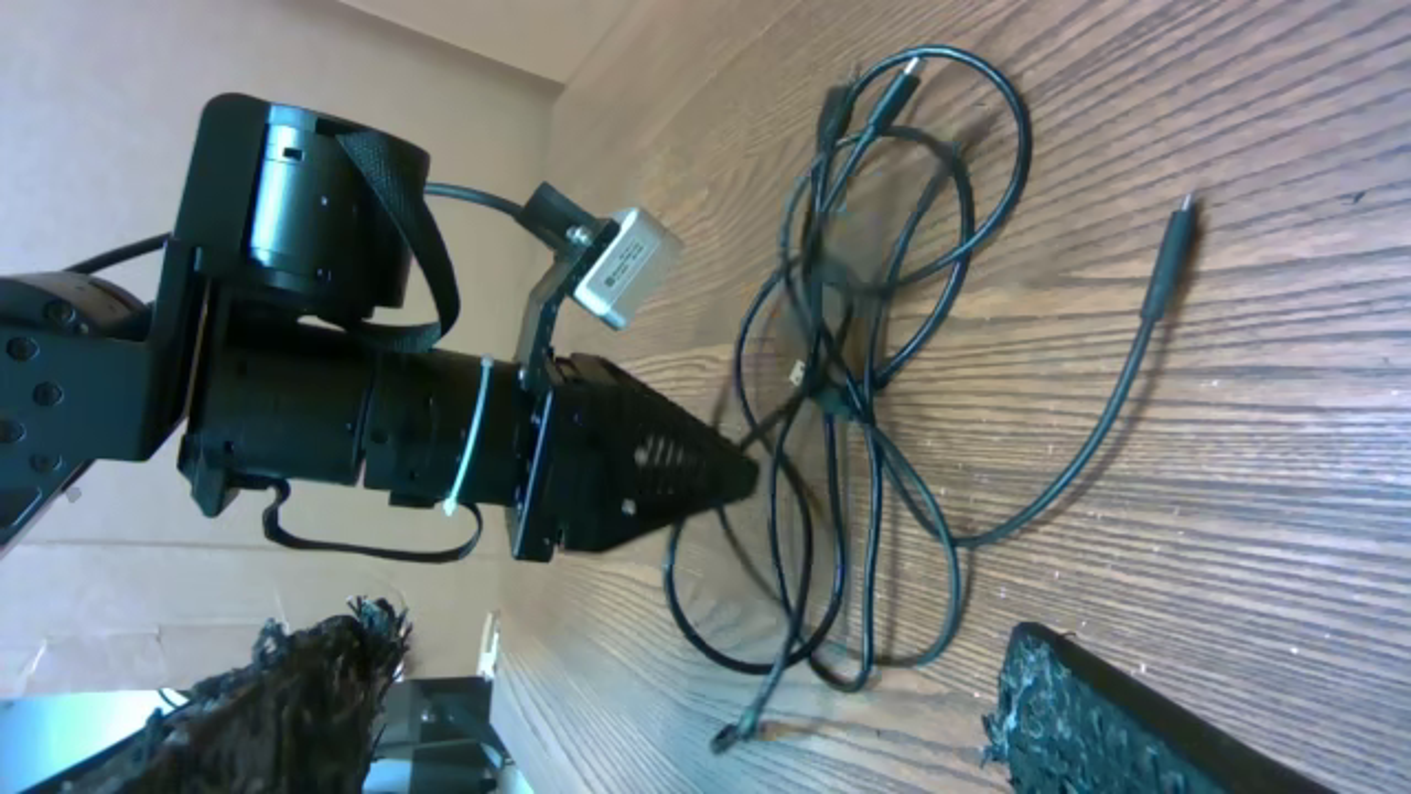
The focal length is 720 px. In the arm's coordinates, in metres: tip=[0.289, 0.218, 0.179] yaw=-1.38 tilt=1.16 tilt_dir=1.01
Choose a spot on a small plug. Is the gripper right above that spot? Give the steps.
Small plug: at (1173, 254)
Where the gripper would land: (1316, 617)
Gap right in the picture ≈ -0.018 m
Gap up in the picture ≈ 0.111 m
Picture right, in the arm's axes = (cos(yaw), sin(yaw)) = (cos(-1.38), sin(-1.38)) = (0.190, -0.982)
Picture up, in the arm's axes = (-sin(yaw), cos(yaw)) = (0.982, 0.190)
Move = gap right × picture right + gap up × picture up = -0.018 × (0.190, -0.982) + 0.111 × (0.982, 0.190) = (0.106, 0.039) m
Target = tip + move = (0.289, 0.218) + (0.106, 0.039) = (0.395, 0.257) m
Distance to move = √(0.106² + 0.039²) = 0.113 m
Lined up (within 0.02 m)? 0.113 ≥ 0.02, so no
